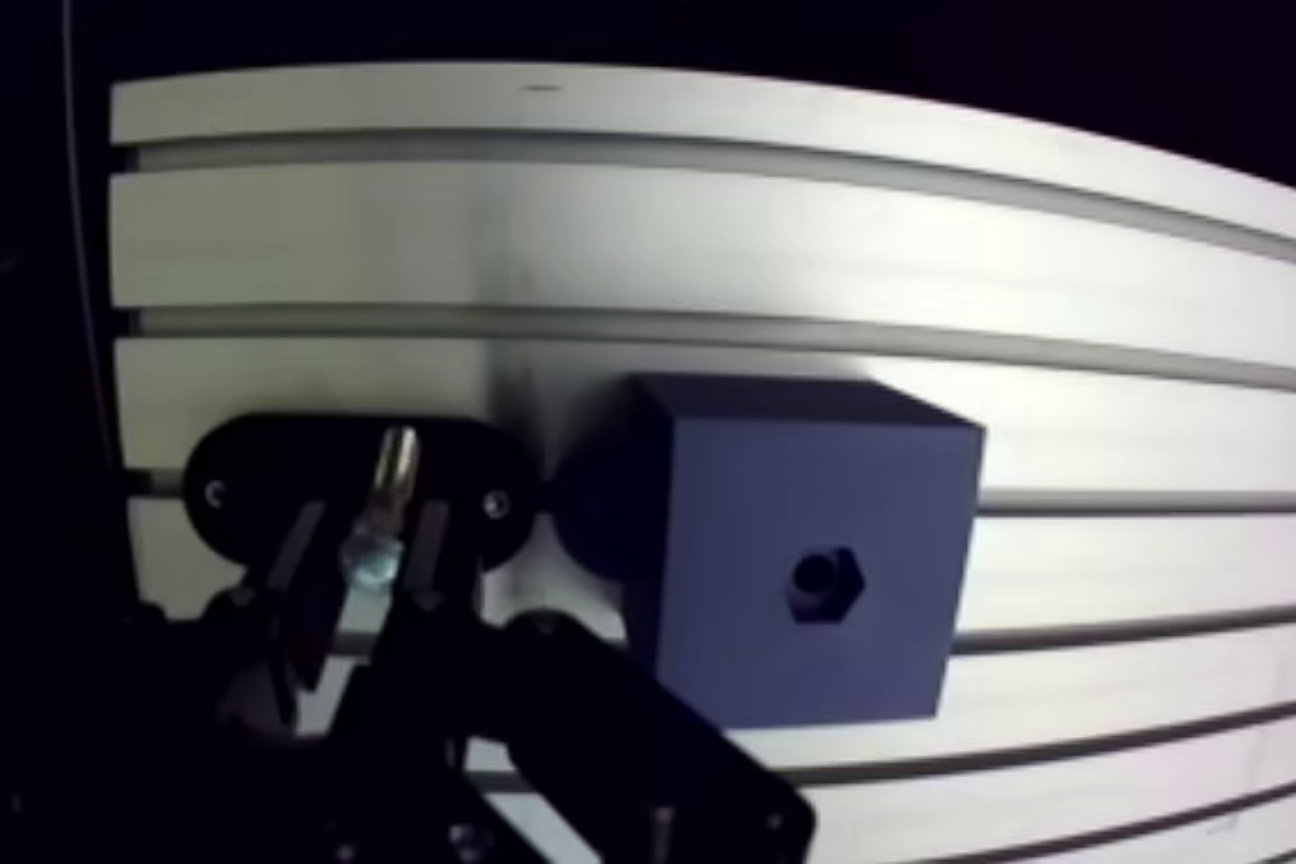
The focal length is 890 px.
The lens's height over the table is 247mm.
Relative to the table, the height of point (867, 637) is 70mm.
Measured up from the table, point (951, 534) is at 70mm.
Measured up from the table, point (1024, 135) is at 0mm.
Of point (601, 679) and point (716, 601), point (601, 679) is higher.
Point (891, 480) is 70mm above the table.
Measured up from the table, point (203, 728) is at 159mm.
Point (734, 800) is 165mm above the table.
